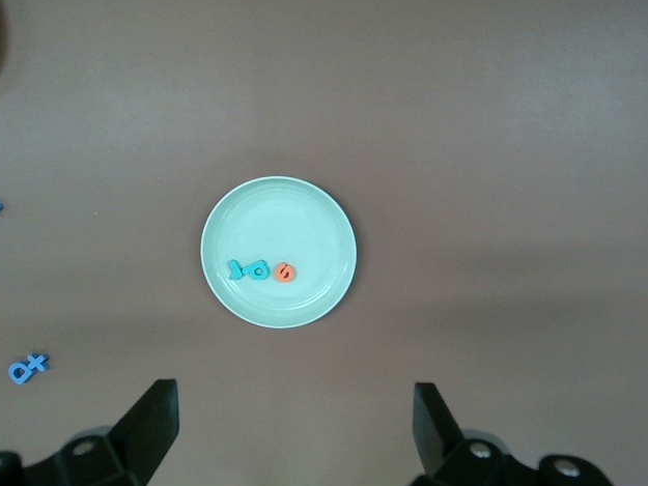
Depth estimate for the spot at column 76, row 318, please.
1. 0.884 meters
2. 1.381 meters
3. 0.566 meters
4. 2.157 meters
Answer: 3
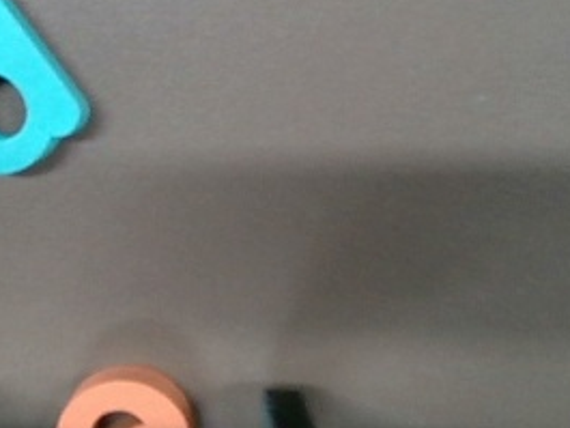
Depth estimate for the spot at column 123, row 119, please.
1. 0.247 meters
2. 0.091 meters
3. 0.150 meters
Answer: 3
